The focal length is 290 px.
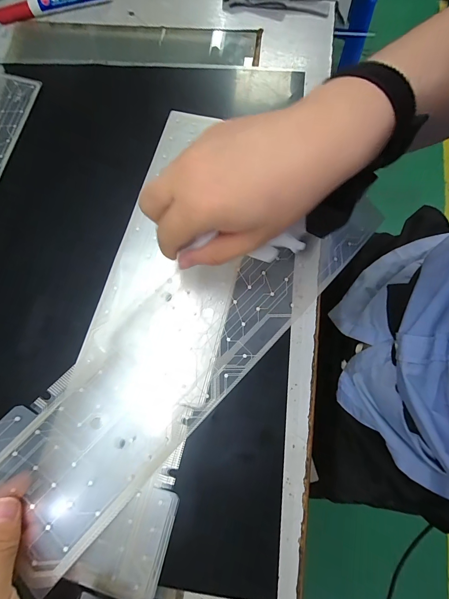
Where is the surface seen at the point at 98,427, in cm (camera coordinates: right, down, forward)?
(-10.1, 10.2, 22.6)

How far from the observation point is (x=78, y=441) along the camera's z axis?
222mm

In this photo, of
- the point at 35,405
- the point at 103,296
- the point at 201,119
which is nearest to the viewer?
the point at 35,405

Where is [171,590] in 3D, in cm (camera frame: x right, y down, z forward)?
(-4.1, 21.6, 21.5)

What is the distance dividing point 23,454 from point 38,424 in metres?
0.023

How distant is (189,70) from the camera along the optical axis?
31.9 cm

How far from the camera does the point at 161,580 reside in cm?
21.4

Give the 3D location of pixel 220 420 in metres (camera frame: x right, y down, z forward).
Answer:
(-0.004, 0.099, 0.236)

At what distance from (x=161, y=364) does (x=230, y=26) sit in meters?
0.393

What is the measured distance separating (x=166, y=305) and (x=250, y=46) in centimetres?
31.5

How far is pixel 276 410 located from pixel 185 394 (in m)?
0.075

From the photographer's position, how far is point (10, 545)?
18.9 cm

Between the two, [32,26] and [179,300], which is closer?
[179,300]

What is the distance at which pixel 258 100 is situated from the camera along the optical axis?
33.9cm

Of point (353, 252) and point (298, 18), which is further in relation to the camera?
point (298, 18)

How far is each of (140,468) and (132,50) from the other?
434 mm

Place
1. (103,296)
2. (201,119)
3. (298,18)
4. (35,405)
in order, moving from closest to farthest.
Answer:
(35,405) → (103,296) → (201,119) → (298,18)

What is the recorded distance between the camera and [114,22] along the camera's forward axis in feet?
1.132

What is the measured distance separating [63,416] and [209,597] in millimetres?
170

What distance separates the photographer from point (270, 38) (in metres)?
0.326

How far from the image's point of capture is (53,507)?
21.1cm

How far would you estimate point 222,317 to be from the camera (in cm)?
25.0

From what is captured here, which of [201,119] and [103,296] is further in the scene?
[201,119]
